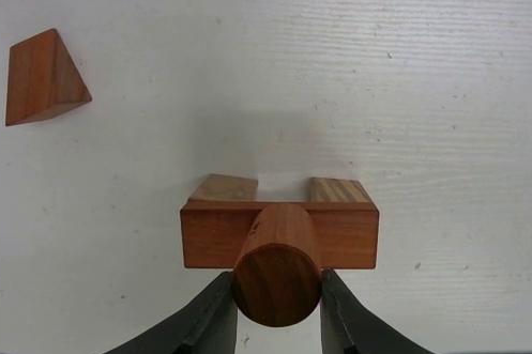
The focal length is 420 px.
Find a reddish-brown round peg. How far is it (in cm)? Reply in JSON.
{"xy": [276, 272], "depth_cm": 13.3}
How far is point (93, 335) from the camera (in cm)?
29.3
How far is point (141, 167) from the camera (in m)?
0.256
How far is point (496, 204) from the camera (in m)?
0.266
